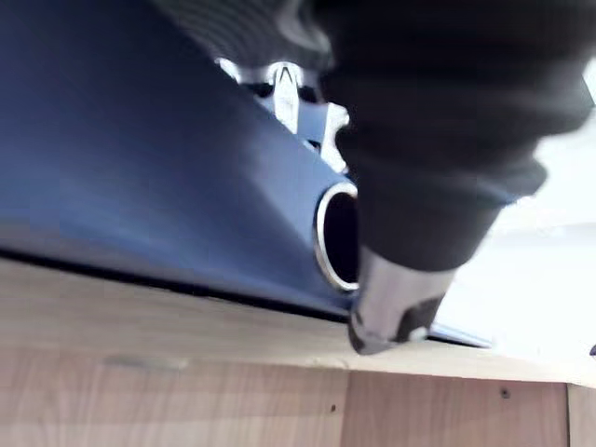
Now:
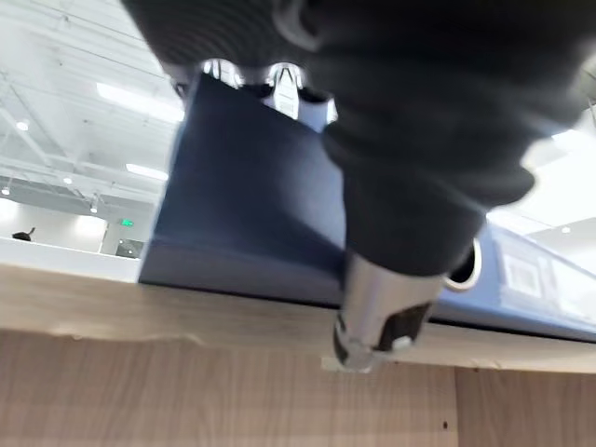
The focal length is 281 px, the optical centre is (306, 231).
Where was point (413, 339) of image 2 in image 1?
on the gripper
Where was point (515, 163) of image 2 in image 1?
on the gripper
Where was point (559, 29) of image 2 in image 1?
on the gripper
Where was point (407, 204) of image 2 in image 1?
on the gripper
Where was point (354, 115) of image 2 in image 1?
on the gripper
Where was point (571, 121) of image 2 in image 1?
on the gripper
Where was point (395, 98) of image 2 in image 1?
on the gripper
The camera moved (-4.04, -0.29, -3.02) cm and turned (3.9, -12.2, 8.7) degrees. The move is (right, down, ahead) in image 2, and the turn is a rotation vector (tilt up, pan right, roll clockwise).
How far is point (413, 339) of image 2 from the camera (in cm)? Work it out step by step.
In image 1: it moves with the camera, so can't triangulate
Estimated depth ≈ 8.8 cm
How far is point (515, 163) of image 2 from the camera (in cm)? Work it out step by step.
In image 1: it moves with the camera, so can't triangulate
Estimated depth ≈ 5.8 cm
